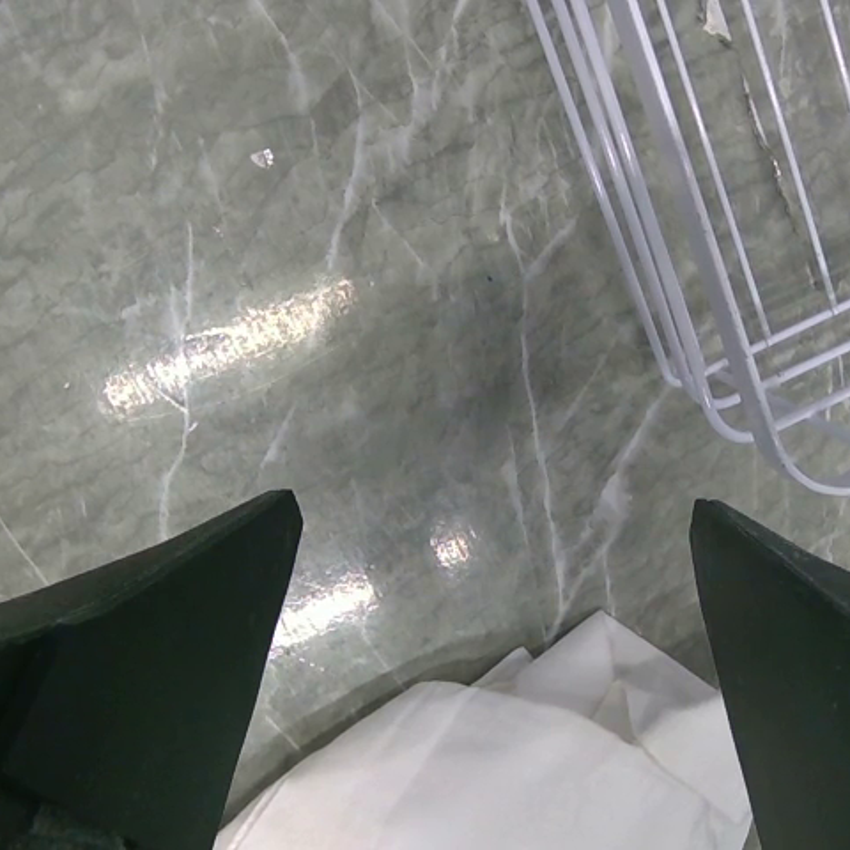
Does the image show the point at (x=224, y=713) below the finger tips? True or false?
true

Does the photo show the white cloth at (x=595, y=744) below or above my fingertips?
below

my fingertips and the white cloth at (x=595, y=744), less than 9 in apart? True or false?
true

